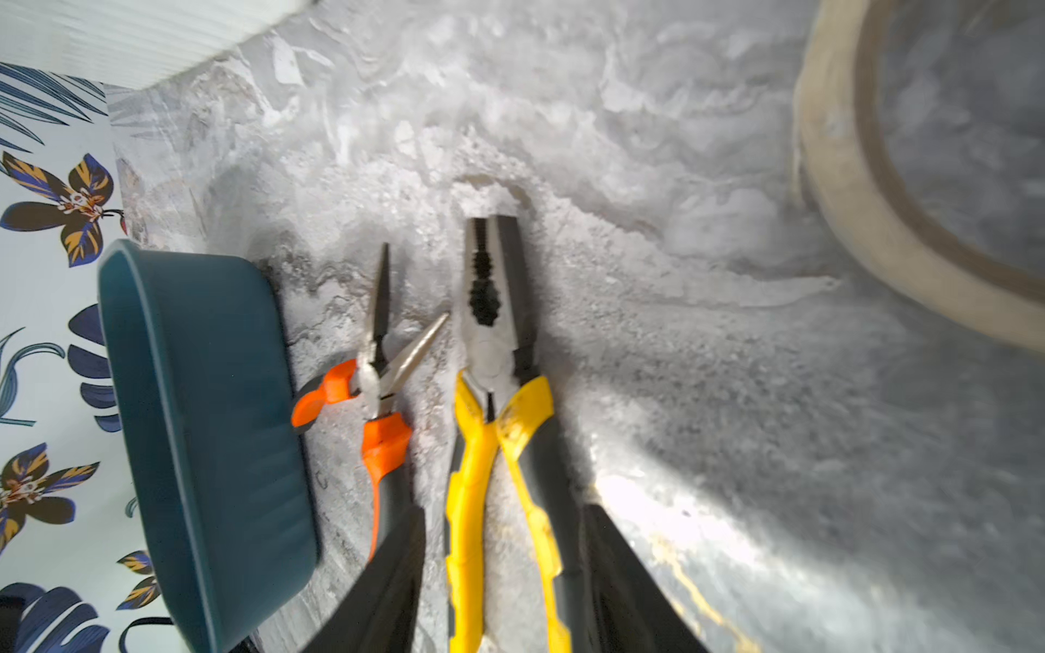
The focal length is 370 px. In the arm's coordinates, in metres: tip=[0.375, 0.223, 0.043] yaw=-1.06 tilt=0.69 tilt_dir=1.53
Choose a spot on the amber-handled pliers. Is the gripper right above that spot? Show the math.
Amber-handled pliers: pixel (502, 400)
Spot straight below the gripper: (549, 487)
Offset right in the picture ≈ -0.018 m
Offset up in the picture ≈ 0.023 m
Picture right, in the arm's axes = (cos(yaw), sin(yaw)) = (cos(-1.06), sin(-1.06)) = (0.489, -0.872)
Picture up, in the arm's axes = (-sin(yaw), cos(yaw)) = (0.872, 0.489)
Move = offset right · picture right + offset up · picture up = -0.018 · (0.489, -0.872) + 0.023 · (0.872, 0.489) = (0.011, 0.027) m
Target = tip + move = (0.375, 0.223) + (0.011, 0.027) = (0.386, 0.250) m
Length of the move = √(0.011² + 0.027²) = 0.029 m
Lined up (within 0.02 m)? 0.029 ≥ 0.02, so no
